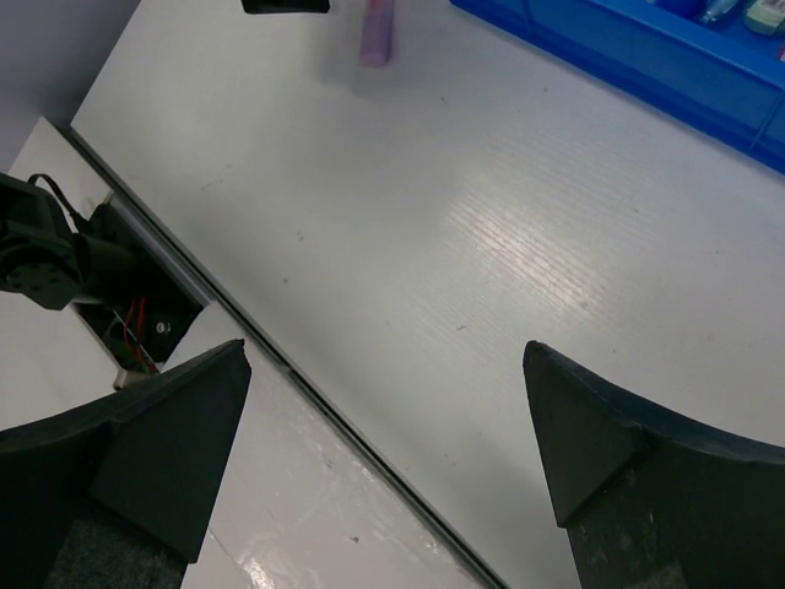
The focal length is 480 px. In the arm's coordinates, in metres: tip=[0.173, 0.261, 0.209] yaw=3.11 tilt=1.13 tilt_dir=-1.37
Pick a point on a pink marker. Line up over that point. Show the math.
Pink marker: pixel (377, 23)
Going straight down, the gripper lands at: (522, 373)
Gap right in the image ≈ -0.100 m
Gap up in the image ≈ 0.282 m
Image right, in the arm's axes = (cos(yaw), sin(yaw)) = (cos(3.11), sin(3.11)) = (-1.000, 0.032)
Image up, in the arm's axes = (-sin(yaw), cos(yaw)) = (-0.032, -1.000)
Move = gap right · image right + gap up · image up = -0.100 · (-1.000, 0.032) + 0.282 · (-0.032, -1.000) = (0.091, -0.285) m
New position = tip + move = (0.173, 0.261) + (0.091, -0.285) = (0.264, -0.024) m
Distance to move = √(0.091² + (-0.285)²) = 0.299 m
Lined up already (within 0.02 m)? 0.299 ≥ 0.02, so no
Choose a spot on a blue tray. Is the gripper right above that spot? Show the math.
Blue tray: pixel (718, 80)
Going straight down, the gripper lands at: (522, 373)
Gap right in the image ≈ 0.118 m
Gap up in the image ≈ 0.142 m
Image right, in the arm's axes = (cos(yaw), sin(yaw)) = (cos(3.11), sin(3.11)) = (-1.000, 0.032)
Image up, in the arm's axes = (-sin(yaw), cos(yaw)) = (-0.032, -1.000)
Move = gap right · image right + gap up · image up = 0.118 · (-1.000, 0.032) + 0.142 · (-0.032, -1.000) = (-0.123, -0.138) m
New position = tip + move = (0.173, 0.261) + (-0.123, -0.138) = (0.050, 0.123) m
Distance to move = √((-0.123)² + (-0.138)²) = 0.185 m
Lined up (within 0.02 m)? 0.185 ≥ 0.02, so no
